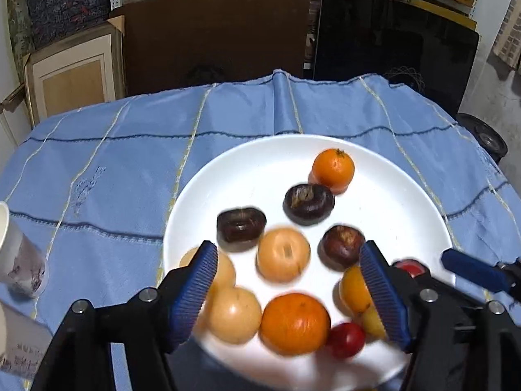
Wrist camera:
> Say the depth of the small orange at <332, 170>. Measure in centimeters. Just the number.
24.8
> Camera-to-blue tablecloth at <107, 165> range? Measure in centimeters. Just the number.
27.3
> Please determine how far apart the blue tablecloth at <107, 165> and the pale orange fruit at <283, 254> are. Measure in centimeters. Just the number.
26.5
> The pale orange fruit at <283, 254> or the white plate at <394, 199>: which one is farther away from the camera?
white plate
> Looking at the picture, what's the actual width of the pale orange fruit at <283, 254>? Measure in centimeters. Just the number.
4.1
